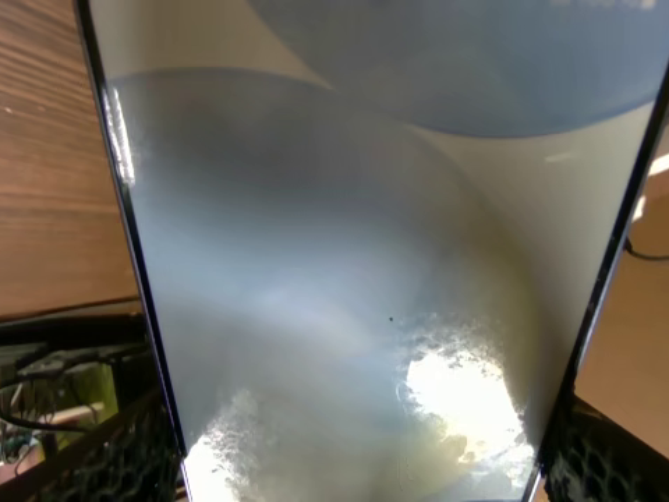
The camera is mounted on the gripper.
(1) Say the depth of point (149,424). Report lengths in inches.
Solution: 3
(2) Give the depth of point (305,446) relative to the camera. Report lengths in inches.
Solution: 3
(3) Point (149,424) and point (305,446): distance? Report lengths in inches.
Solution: 1
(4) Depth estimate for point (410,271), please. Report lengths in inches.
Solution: 3
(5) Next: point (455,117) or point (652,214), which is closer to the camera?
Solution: point (455,117)
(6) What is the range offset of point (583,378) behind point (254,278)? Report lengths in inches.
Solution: 25
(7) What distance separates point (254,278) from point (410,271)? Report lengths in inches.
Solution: 1
